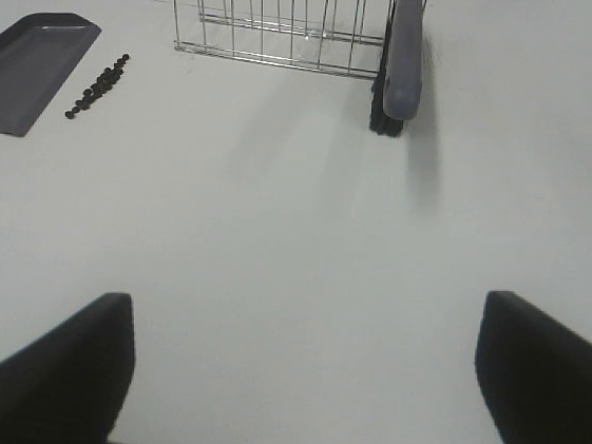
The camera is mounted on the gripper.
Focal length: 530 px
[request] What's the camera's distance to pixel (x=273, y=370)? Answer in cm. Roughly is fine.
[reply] ~38 centimeters
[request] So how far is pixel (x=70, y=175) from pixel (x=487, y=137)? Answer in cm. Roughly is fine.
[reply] ~42 centimeters
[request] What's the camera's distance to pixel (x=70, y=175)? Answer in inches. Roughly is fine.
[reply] ~20 inches
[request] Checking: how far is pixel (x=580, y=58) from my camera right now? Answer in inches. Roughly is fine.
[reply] ~26 inches
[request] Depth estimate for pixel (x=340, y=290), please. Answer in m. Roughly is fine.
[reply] ~0.42 meters
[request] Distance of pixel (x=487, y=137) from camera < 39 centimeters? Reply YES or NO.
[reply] NO
